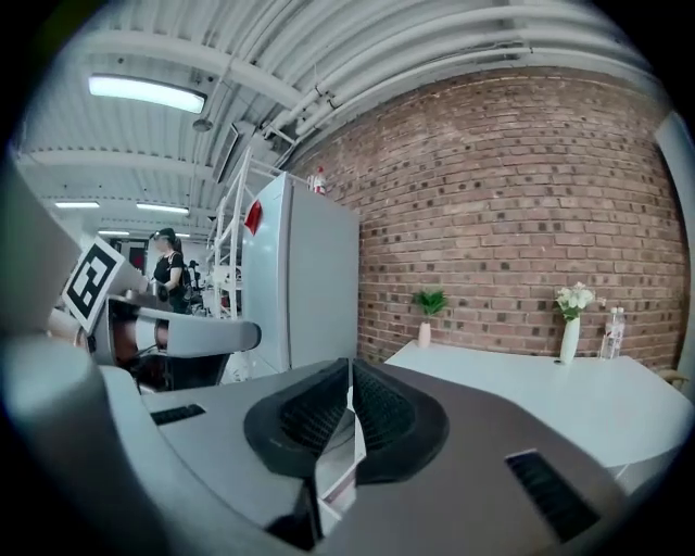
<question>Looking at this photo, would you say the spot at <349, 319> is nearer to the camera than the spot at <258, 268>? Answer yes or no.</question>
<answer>No</answer>
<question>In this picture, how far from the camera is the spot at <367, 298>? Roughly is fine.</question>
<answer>The spot at <367, 298> lies at roughly 1066 mm from the camera.</answer>
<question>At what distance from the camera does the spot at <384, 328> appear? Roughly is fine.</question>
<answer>In this image, the depth of the spot at <384, 328> is roughly 980 mm.</answer>
